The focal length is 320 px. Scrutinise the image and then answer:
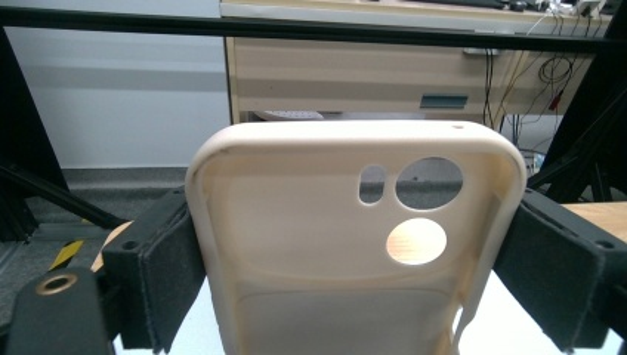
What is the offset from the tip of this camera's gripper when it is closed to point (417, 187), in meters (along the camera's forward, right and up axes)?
(1.464, 0.504, -0.046)

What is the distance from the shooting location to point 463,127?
0.071 meters

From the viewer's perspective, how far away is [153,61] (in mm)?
1140

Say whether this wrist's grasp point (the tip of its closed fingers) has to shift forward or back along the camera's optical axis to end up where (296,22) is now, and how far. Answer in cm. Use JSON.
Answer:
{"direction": "forward", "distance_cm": 76.0}

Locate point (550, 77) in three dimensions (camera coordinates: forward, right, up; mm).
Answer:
(1419, 1063, 442)

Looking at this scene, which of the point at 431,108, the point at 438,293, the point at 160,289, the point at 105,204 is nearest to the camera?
the point at 160,289

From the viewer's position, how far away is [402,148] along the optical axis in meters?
0.070

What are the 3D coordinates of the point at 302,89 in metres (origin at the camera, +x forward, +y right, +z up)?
(1.310, -0.044, 0.356)

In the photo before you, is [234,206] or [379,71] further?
[379,71]

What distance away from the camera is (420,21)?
3.879 ft

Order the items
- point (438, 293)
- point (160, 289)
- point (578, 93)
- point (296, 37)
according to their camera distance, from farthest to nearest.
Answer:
1. point (578, 93)
2. point (296, 37)
3. point (438, 293)
4. point (160, 289)

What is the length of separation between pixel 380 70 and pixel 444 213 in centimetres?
131.5

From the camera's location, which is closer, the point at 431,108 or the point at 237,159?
the point at 237,159

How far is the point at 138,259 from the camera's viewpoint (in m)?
0.060

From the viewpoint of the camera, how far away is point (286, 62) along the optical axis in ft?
4.060

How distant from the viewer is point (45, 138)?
0.988m

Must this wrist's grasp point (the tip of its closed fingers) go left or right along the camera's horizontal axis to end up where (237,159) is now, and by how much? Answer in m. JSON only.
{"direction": "left", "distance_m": 0.028}

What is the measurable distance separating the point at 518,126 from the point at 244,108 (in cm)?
131.0

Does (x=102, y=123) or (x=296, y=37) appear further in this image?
(x=102, y=123)

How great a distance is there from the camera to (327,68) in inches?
49.99

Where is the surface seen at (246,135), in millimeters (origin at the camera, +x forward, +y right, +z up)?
(68, -14, 9)

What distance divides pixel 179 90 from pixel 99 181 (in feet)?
1.841

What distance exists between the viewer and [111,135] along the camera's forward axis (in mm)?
1271

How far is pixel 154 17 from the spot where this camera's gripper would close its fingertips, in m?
0.912

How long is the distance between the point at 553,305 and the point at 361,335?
0.170 feet

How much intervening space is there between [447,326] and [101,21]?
39.29 inches

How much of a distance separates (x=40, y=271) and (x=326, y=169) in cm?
134.6
